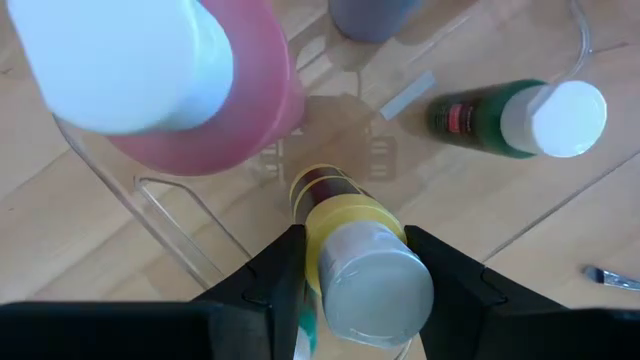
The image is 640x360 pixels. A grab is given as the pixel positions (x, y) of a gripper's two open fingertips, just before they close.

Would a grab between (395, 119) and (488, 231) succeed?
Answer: No

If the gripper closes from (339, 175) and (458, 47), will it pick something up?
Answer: No

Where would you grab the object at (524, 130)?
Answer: [[505, 181], [520, 52]]

